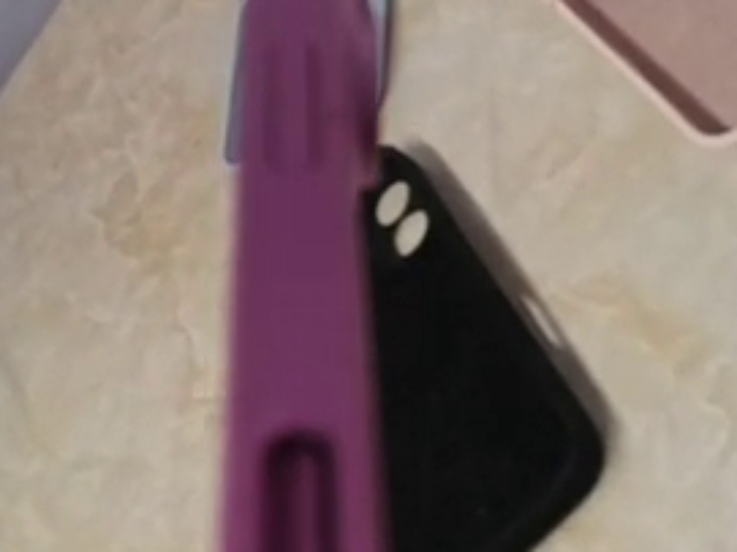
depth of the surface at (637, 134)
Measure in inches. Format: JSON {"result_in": 15.0}
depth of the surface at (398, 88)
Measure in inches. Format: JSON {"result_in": 18.4}
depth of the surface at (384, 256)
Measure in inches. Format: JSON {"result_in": 17.1}
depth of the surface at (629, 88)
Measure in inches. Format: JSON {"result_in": 15.3}
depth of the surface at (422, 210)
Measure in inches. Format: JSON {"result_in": 16.8}
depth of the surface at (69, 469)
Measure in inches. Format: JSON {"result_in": 20.4}
